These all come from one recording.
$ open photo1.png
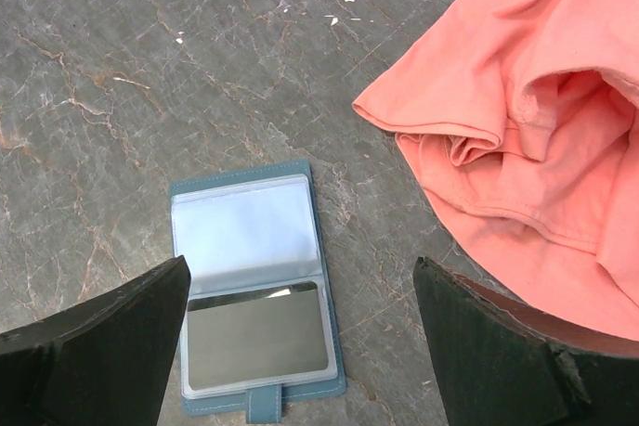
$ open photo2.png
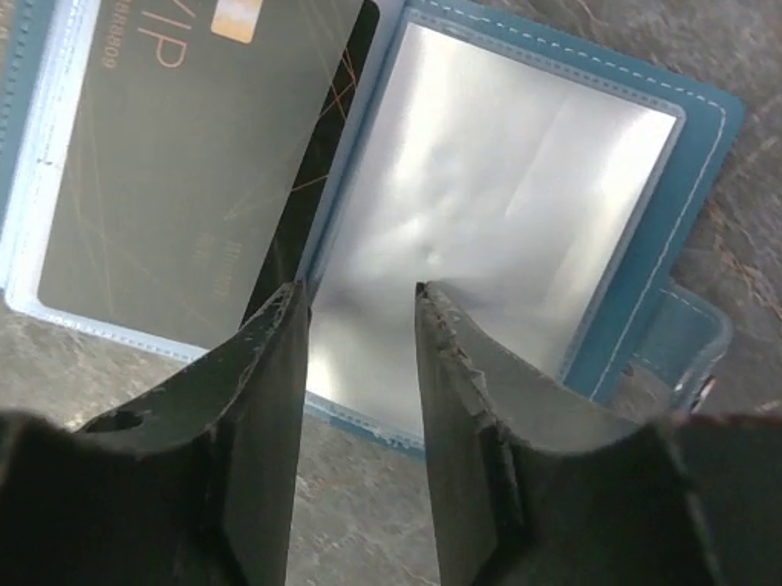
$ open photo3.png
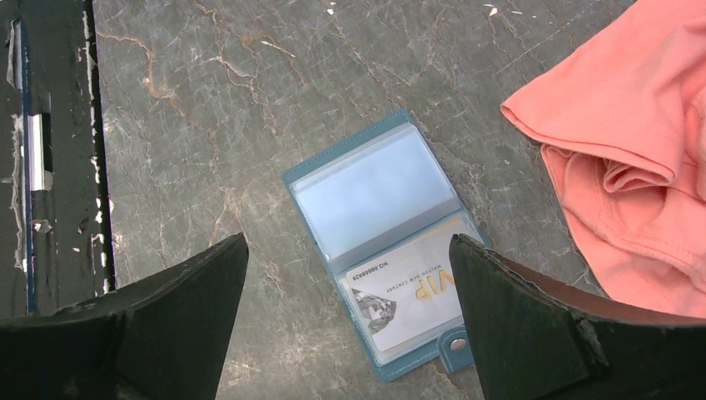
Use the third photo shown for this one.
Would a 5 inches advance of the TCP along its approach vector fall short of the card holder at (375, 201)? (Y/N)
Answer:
N
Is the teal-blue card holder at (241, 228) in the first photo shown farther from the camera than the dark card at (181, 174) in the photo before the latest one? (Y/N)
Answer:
Y
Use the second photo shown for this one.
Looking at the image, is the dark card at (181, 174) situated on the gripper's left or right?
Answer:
left
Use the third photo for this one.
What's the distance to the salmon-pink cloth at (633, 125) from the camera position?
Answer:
8.0 inches
